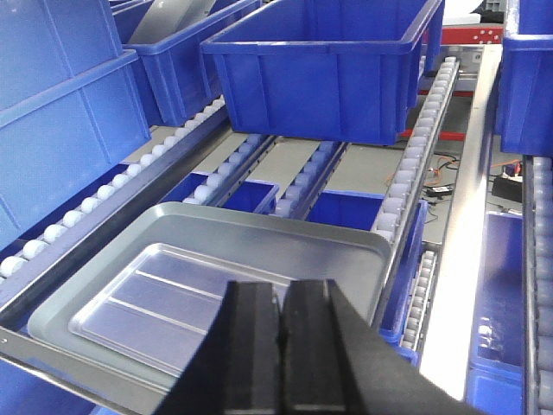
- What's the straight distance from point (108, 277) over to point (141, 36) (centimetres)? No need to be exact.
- about 59 cm
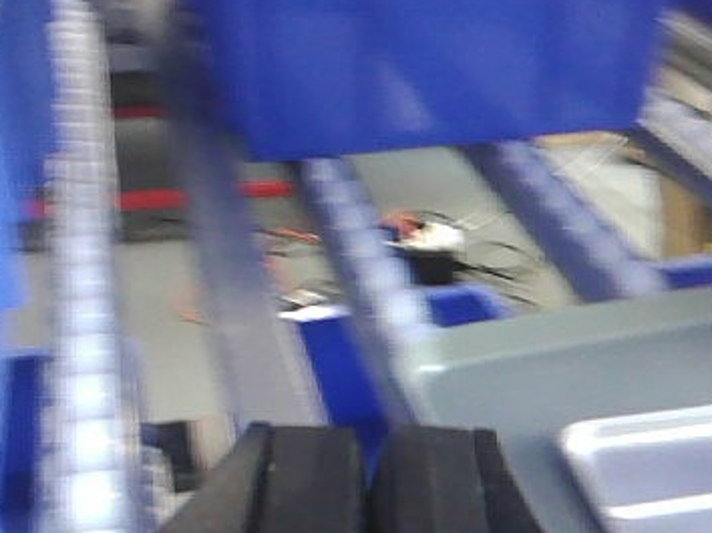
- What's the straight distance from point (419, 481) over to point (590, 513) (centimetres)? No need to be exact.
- about 32 cm
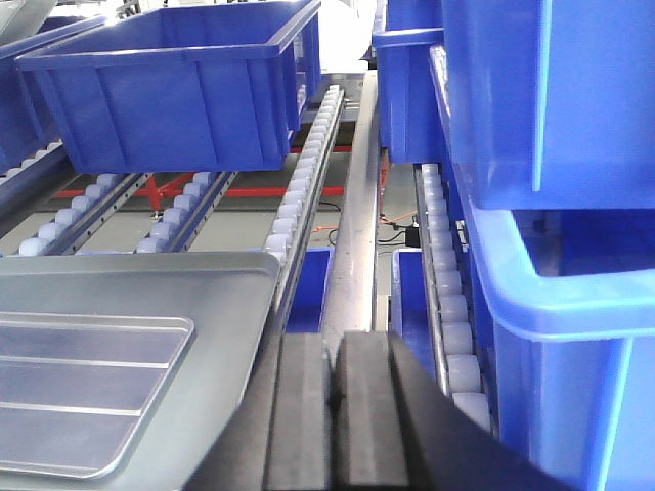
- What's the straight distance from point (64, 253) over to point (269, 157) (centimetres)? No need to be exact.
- about 29 cm
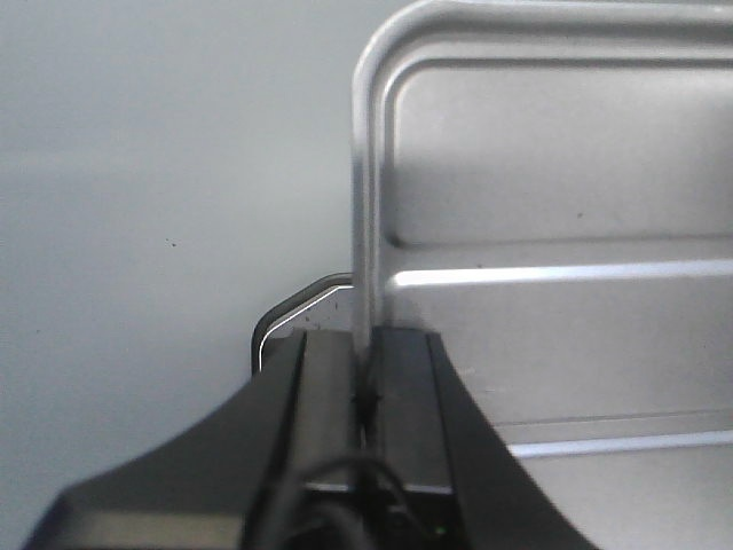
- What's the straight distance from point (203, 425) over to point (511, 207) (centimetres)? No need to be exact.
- about 8 cm
